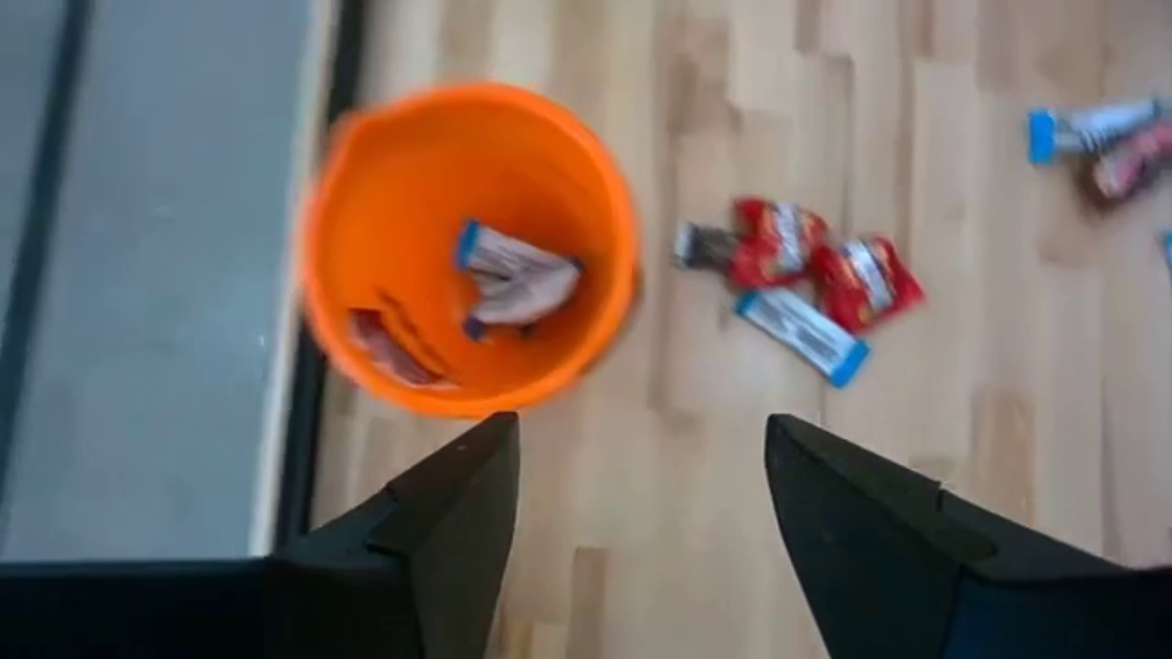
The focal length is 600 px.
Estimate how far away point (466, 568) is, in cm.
7.5
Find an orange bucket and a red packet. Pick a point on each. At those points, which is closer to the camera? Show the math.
Orange bucket: at (478, 152), depth ≈ 33.3 cm
Red packet: at (868, 286), depth ≈ 39.1 cm
Comparison: 33.3 < 39.1
Answer: orange bucket
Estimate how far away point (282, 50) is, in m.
1.330
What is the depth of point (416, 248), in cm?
36.7
